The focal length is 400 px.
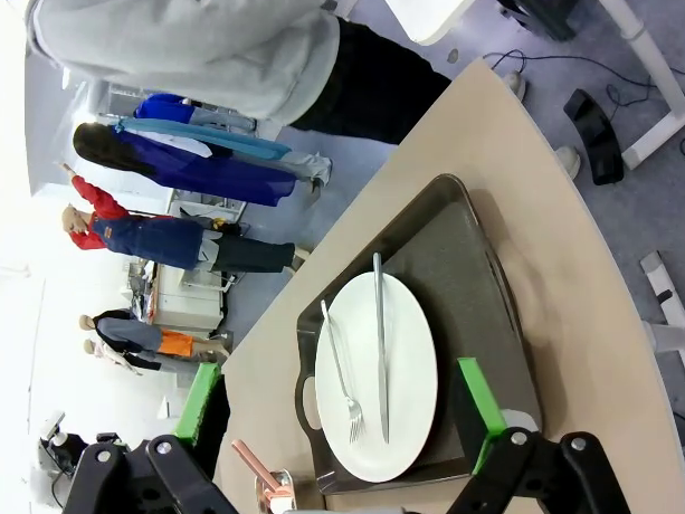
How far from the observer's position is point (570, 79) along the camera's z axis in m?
1.16

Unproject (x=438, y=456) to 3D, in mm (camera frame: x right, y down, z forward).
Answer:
(100, 206, 374)

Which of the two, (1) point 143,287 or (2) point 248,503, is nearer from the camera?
(2) point 248,503

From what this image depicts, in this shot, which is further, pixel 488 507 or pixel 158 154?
pixel 158 154

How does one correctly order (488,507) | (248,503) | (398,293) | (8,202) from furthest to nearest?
1. (8,202)
2. (248,503)
3. (398,293)
4. (488,507)

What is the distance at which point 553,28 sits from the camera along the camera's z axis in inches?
44.17

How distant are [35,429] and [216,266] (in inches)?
129.16

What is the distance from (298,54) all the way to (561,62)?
104.0 cm

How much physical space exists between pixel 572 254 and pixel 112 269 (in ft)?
18.94

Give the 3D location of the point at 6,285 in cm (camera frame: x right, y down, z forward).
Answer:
(-434.9, 33.3, 389.7)

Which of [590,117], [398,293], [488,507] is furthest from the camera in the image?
[590,117]

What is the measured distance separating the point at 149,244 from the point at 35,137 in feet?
7.79

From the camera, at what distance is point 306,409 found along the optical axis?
0.65 metres

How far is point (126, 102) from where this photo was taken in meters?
3.65

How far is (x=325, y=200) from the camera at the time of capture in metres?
2.66

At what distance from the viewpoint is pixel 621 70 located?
97.7 centimetres

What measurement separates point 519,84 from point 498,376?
4.479 feet

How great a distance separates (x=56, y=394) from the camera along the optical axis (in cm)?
364.2

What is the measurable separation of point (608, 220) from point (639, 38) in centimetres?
60.2

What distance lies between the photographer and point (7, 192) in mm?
3526

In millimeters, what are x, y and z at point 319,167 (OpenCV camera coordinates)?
(-156, -599, 2636)

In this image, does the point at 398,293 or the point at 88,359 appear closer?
the point at 398,293

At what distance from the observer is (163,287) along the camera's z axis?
425.0cm
